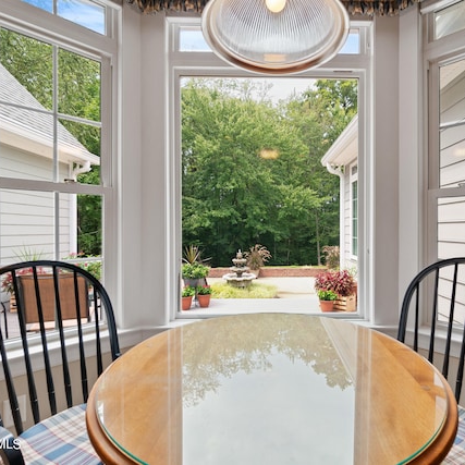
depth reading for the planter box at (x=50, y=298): 4.01 meters
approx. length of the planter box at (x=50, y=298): 0.70 meters
